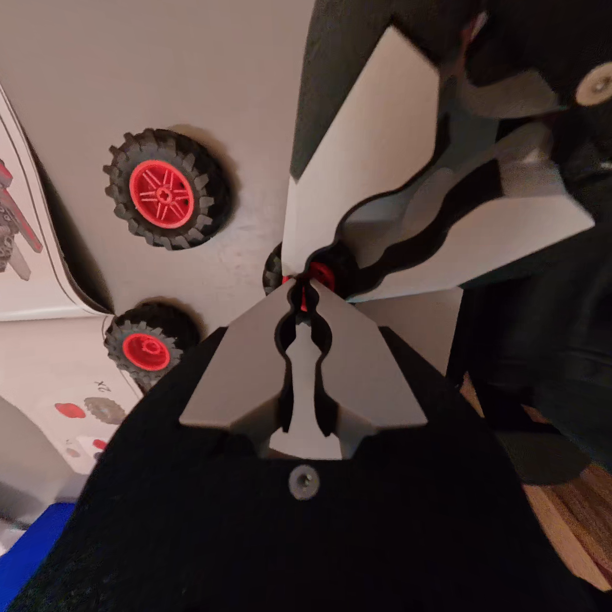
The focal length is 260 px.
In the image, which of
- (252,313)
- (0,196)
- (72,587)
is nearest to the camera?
(72,587)

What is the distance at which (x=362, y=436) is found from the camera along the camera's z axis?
67 millimetres

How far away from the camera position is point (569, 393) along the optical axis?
212mm

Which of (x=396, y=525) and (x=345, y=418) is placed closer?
(x=396, y=525)

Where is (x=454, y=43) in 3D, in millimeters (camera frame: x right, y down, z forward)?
(27, -48, 47)

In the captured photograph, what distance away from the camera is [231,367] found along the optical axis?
0.262 feet

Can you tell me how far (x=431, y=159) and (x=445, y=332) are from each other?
14.9 centimetres

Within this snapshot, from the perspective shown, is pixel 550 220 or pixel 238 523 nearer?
pixel 238 523

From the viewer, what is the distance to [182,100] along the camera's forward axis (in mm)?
127

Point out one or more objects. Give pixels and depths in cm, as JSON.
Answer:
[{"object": "grey table", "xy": [231, 83], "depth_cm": 12.3}, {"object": "hub", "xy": [323, 274], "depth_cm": 13.7}]

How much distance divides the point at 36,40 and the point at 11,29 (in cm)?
1.0

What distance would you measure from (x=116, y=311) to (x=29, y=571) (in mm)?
308

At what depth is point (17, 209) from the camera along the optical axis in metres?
0.146

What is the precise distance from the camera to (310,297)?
0.123 meters

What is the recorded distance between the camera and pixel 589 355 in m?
0.191

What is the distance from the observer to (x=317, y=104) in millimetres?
61

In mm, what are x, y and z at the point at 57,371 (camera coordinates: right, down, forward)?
(-196, 52, 203)

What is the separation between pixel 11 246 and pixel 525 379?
393mm
